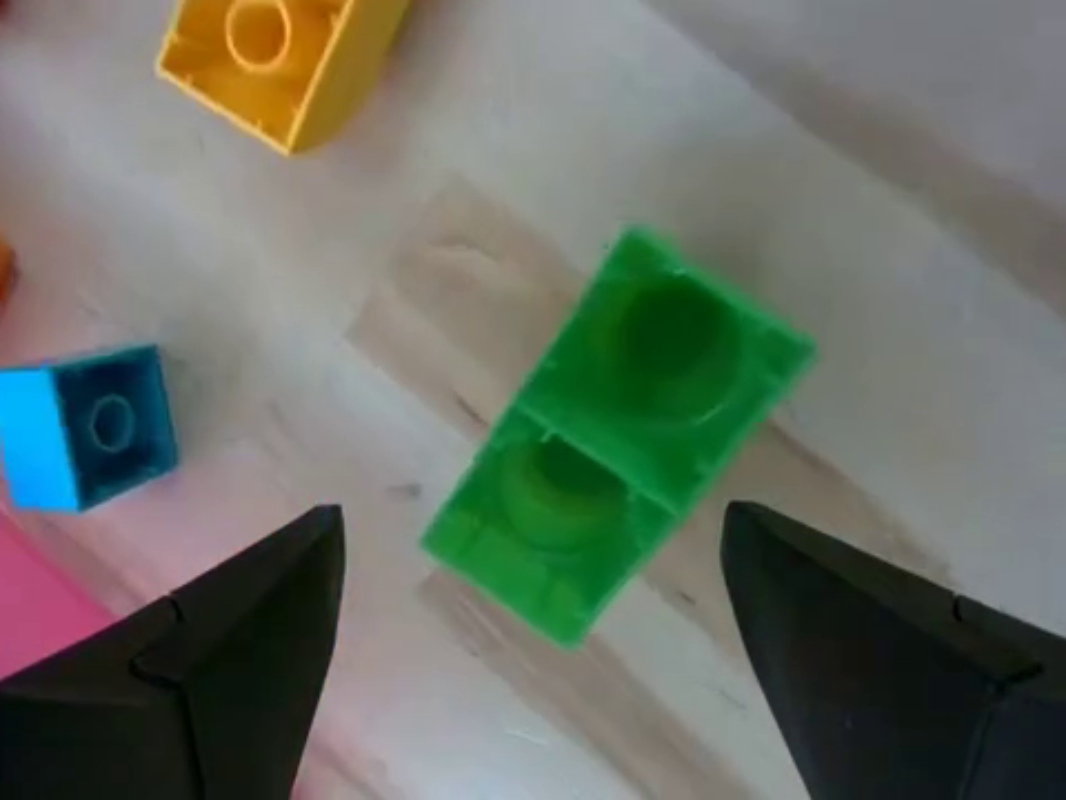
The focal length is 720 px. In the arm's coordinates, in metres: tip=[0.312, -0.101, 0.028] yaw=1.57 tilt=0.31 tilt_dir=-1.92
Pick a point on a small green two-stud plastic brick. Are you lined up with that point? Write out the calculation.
Small green two-stud plastic brick: pixel (618, 434)
Where the gripper would land: (552, 506)
Gap right in the picture: about 0.011 m
Gap up in the picture: about 0.014 m
Picture right, in the arm's axes = (cos(yaw), sin(yaw)) = (cos(1.57), sin(1.57)) = (0.001, 1.000)
Picture up, in the arm's axes = (-sin(yaw), cos(yaw)) = (-1.000, 0.001)
Move = gap right * picture right + gap up * picture up = 0.011 * (0.001, 1.000) + 0.014 * (-1.000, 0.001) = (-0.014, 0.011) m
Goal = tip + move = (0.312, -0.101) + (-0.014, 0.011) = (0.298, -0.090) m
Length of the move = sqrt((-0.014)^2 + 0.011^2) = 0.018 m
Lined up (within 0.02 m)? 0.018 < 0.02, so yes
